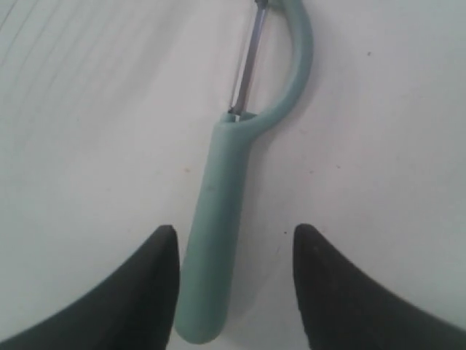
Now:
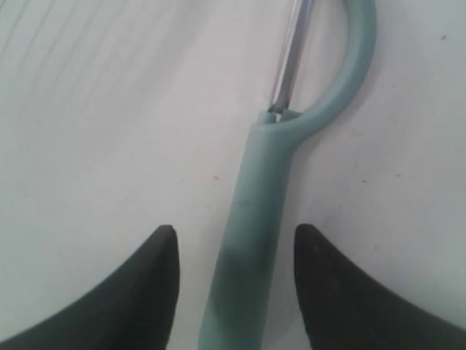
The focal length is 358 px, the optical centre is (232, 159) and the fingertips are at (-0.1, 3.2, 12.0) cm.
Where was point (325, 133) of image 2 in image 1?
[277, 132]
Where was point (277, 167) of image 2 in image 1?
[236, 159]
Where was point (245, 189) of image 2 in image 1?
[210, 179]
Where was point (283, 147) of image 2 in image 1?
[242, 142]
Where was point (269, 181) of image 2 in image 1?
[229, 171]
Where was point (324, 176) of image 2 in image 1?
[277, 168]
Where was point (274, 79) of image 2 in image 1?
[233, 86]
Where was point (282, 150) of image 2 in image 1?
[240, 145]
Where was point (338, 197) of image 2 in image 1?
[290, 186]
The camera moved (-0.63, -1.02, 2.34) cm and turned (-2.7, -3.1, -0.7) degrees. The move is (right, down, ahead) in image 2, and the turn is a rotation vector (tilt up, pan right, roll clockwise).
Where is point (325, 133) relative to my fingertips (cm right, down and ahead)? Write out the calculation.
In image 1: (277, 132)
Lens distortion: small
Without the rotation = (277, 132) rotated by (2.7, 3.1, 0.7) degrees = (298, 115)
Parallax in x = 298 - 325 = -27 px
Pixels from centre = 298 - 232 = 66 px
Depth = (focal length * move right - pixels from centre * move ahead) / parallax = (358 * (-0.63) - 66 * 2.34) / (-27) = (-225.54 - 154.44) / (-27) = -379.98 / (-27) = 14.1 cm
Right of the camera = (x - centre x) * depth / focal length = (325 - 232) * 14.1 / 358 = 3.7 cm
Down from the camera = (y - centre y) * depth / focal length = (133 - 159) * 14.1 / 358 = -1.0 cm
Offset = (right, down, depth) - fingertips = (3.7, -1.0, 14.1) - (-0.1, 3.2, 12.0) = (3.8, -4.2, 2.1) cm
Between the fingers? no
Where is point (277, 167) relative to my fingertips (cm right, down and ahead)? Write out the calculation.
In image 1: (236, 159)
Lens distortion: small
Without the rotation = (236, 159) rotated by (2.7, 3.1, 0.7) degrees = (256, 142)
Parallax in y = 142 - 167 = -25 px
Pixels from centre = 142 - 159 = -17 px
Depth = (focal length * move down - pixels from centre * move ahead) / parallax = (358 * (-1.02) - (-17) * 2.34) / (-25) = (-365.16 - (-39.78)) / (-25) = -325.38 / (-25) = 13.0 cm
Right of the camera = (x - centre x) * depth / focal length = (277 - 232) * 13.0 / 358 = 1.6 cm
Down from the camera = (y - centre y) * depth / focal length = (167 - 159) * 13.0 / 358 = 0.3 cm
Offset = (right, down, depth) - fingertips = (1.6, 0.3, 13.0) - (-0.1, 3.2, 12.0) = (1.7, -2.9, 1.0) cm
Between the fingers? no
